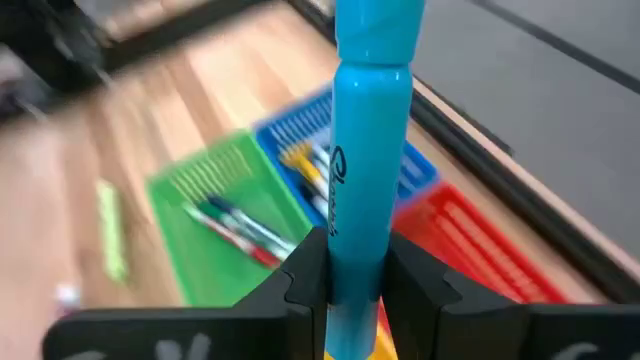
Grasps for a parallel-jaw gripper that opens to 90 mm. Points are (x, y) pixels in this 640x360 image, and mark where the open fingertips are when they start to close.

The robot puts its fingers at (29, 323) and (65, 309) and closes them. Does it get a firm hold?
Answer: No

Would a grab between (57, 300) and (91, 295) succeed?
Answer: Yes

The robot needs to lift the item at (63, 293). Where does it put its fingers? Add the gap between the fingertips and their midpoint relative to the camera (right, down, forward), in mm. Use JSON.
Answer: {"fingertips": [[68, 278], [81, 318]], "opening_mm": 49, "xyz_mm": [-241, 113, 314]}

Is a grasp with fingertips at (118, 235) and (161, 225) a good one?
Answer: No

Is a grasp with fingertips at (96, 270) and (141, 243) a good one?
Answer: Yes

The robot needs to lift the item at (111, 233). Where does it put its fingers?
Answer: [[101, 237], [131, 223]]

